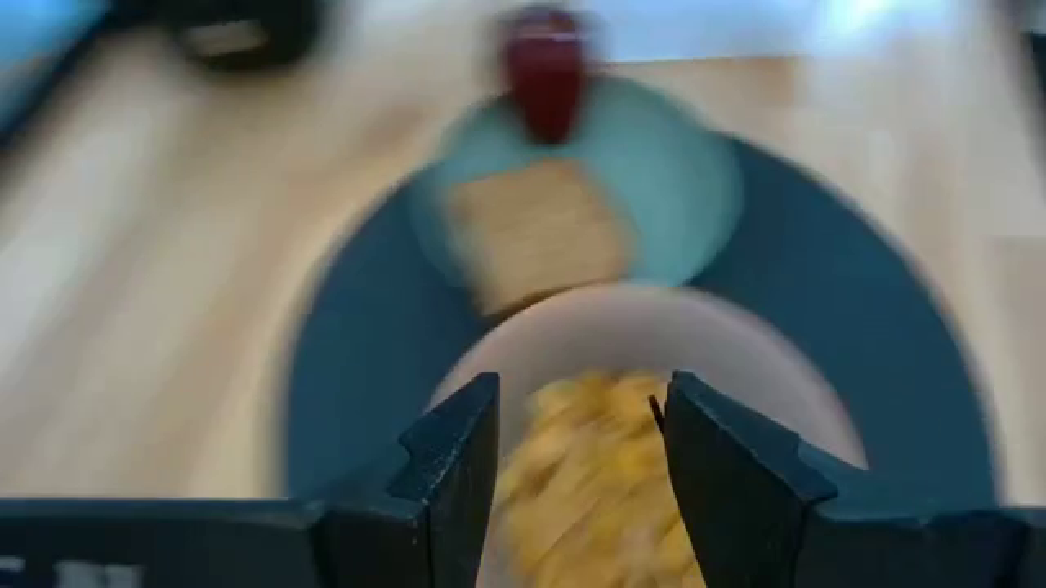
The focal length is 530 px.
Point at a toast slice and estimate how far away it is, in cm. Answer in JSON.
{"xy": [540, 222], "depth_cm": 30.6}
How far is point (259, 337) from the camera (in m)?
0.30
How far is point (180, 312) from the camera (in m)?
0.31
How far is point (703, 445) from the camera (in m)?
0.08
